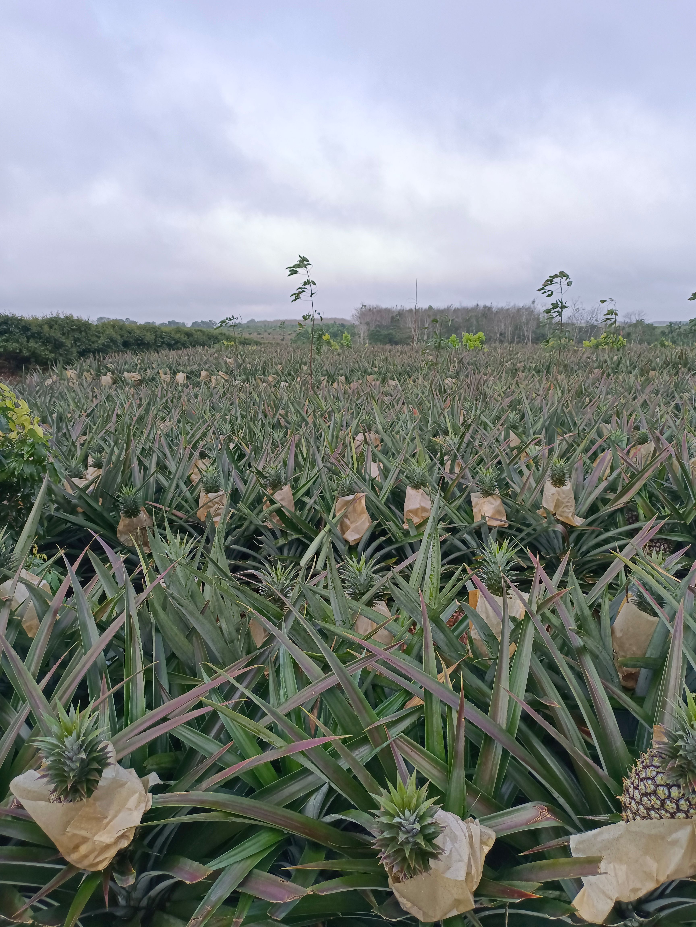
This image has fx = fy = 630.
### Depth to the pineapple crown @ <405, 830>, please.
84.1 cm

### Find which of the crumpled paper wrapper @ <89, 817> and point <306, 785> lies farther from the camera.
point <306, 785>

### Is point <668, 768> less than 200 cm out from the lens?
yep

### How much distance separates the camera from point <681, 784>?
86.4 cm

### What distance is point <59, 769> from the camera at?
88.8 cm

